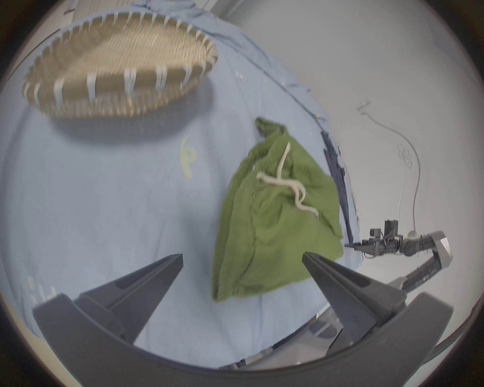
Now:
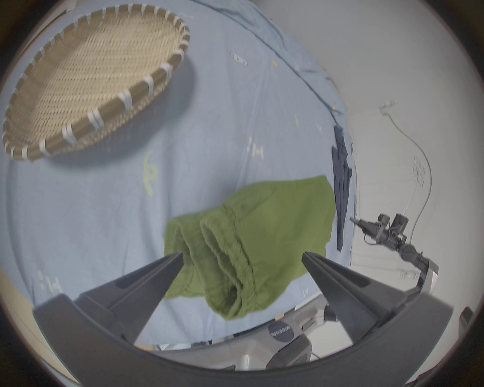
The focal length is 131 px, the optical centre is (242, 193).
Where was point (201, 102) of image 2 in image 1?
[222, 104]
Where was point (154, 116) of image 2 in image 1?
[186, 108]
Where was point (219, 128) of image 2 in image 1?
[240, 126]
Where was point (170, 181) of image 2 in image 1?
[207, 165]
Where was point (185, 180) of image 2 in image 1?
[222, 165]
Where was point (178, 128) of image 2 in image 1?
[208, 121]
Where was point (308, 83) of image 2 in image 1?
[293, 95]
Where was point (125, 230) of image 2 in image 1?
[160, 215]
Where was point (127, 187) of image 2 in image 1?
[163, 167]
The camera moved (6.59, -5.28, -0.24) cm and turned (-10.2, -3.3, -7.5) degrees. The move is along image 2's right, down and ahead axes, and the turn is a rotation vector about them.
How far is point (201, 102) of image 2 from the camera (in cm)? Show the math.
Match in image 1: (222, 104)
Lens distortion: too large to triangulate
Depth ≈ 18.2 cm
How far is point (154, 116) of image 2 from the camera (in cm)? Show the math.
Match in image 1: (186, 108)
Lens distortion: too large to triangulate
Depth ≈ 14.2 cm
